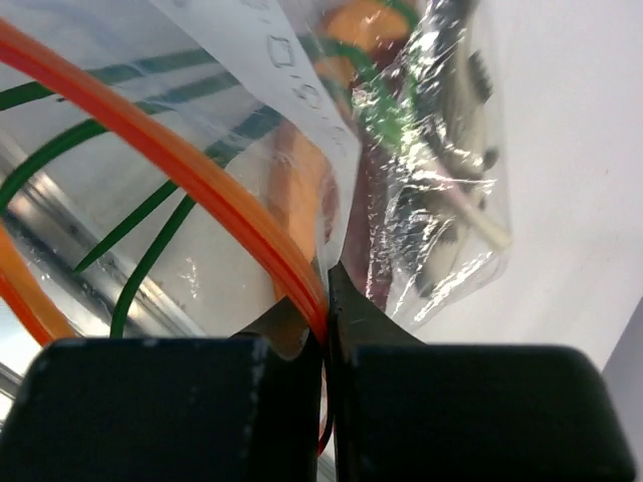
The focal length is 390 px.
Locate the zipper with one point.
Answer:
(190, 176)

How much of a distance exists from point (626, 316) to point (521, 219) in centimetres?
39.5

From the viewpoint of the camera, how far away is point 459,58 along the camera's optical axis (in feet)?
1.054

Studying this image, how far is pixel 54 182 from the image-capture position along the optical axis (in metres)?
0.178

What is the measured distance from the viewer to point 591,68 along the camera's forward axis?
0.456 m

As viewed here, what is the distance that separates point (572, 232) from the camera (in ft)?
1.545

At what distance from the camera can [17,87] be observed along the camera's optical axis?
0.552ft

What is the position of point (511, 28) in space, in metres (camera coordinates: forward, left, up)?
(0.359, -0.170, 0.169)

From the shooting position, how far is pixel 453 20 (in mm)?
312

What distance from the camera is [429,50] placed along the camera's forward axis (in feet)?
0.994

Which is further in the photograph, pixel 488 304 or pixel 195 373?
pixel 488 304

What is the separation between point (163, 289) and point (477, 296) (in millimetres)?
286

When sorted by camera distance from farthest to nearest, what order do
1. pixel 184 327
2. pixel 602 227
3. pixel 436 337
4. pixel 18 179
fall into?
1. pixel 602 227
2. pixel 436 337
3. pixel 184 327
4. pixel 18 179

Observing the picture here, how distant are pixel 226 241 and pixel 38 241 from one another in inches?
3.50

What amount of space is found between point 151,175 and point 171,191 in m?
0.012

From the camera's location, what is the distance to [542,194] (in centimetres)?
42.0

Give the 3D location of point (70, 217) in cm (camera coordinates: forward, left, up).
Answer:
(18.3, 11.9, -0.1)

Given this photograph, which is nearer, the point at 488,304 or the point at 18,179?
the point at 18,179
